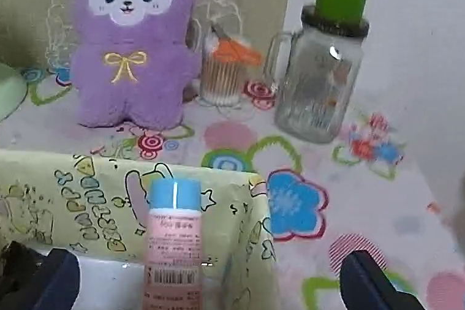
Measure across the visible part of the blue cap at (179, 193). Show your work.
Physical size ~ 2.7 cm
Edges: (150, 193), (200, 194)
Apparent size = sqrt((200 - 150)**2 + (194 - 193)**2) = 50 px
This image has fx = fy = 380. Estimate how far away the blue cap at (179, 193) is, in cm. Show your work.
Distance from the camera = focal length * physical size / apparent size = 380 * 2.7 / 50 = 20.5 cm
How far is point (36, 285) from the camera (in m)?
0.089
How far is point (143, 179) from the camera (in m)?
0.216
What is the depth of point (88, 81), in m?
0.377
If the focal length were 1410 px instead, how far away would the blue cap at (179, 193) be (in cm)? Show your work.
Distance from the camera = focal length * physical size / apparent size = 1410 * 2.7 / 50 = 76.1 cm
